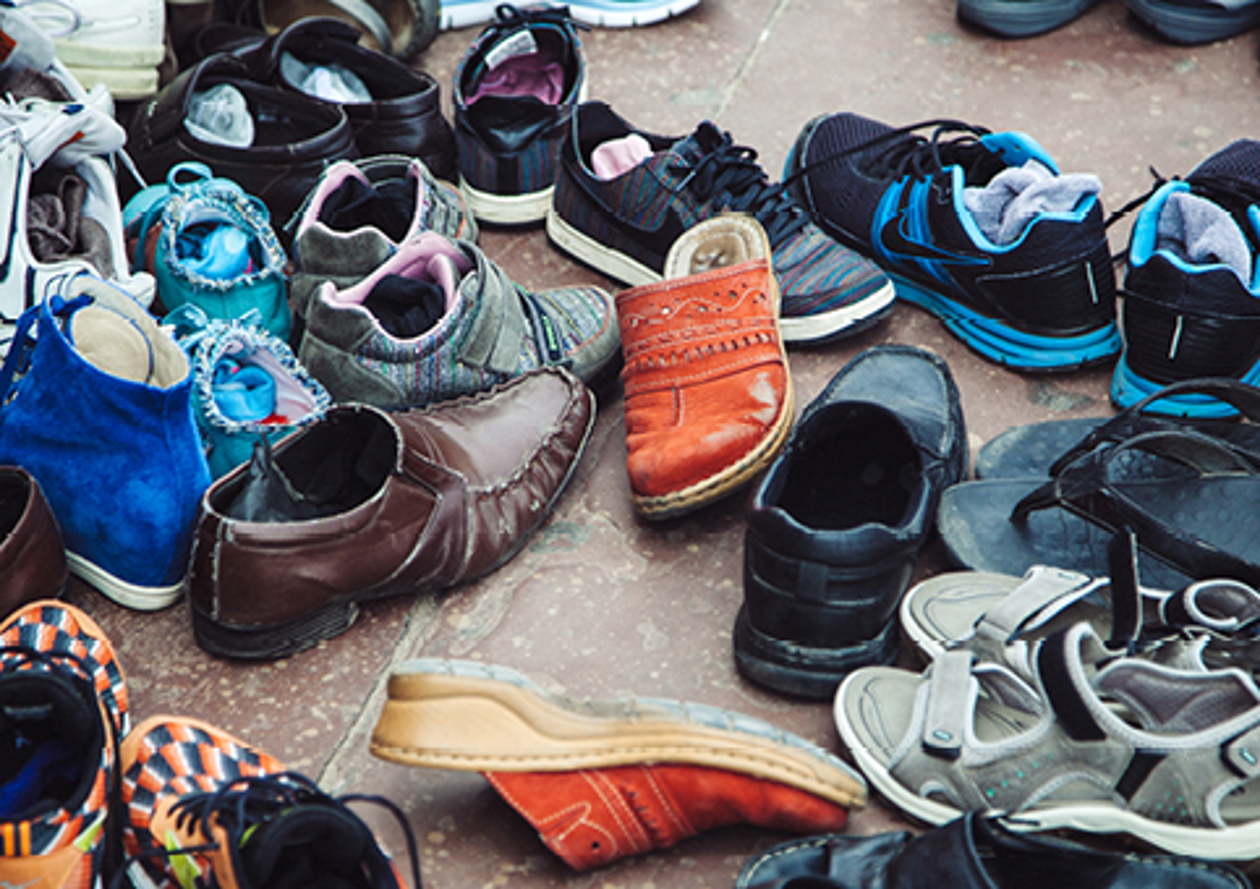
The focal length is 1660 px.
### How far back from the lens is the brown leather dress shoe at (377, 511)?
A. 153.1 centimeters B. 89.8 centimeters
B

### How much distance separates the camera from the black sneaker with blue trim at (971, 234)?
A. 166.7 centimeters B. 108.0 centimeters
B

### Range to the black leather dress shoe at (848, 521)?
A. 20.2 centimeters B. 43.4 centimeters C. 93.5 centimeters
C

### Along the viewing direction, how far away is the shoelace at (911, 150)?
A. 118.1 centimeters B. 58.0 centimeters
A

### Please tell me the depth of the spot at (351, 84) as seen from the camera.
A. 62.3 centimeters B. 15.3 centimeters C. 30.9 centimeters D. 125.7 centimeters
D

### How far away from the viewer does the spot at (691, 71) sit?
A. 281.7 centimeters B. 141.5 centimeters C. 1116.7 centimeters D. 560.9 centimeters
B

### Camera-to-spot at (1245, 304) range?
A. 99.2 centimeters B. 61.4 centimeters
A

